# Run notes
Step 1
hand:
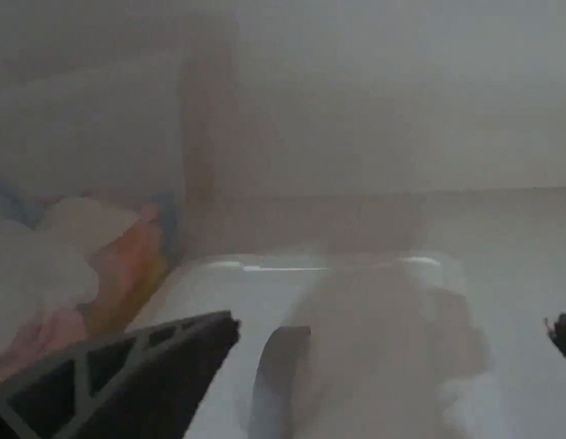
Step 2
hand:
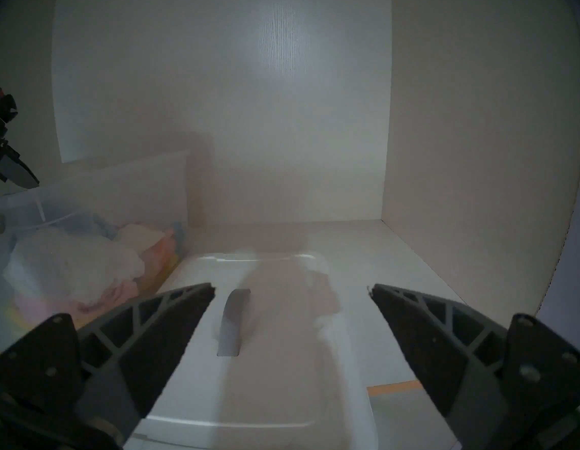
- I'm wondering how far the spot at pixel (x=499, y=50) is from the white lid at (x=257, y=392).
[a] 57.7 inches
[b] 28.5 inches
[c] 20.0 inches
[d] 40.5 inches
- [c] 20.0 inches
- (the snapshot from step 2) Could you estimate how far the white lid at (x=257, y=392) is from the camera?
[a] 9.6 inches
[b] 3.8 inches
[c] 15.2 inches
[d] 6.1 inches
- [a] 9.6 inches
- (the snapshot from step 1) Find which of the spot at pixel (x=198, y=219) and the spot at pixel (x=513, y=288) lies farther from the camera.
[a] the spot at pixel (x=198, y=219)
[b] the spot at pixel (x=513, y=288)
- [a] the spot at pixel (x=198, y=219)
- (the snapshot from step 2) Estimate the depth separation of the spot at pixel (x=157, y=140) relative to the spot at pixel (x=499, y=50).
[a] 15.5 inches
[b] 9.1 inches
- [a] 15.5 inches
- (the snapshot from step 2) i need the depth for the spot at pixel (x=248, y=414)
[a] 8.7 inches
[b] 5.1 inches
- [a] 8.7 inches
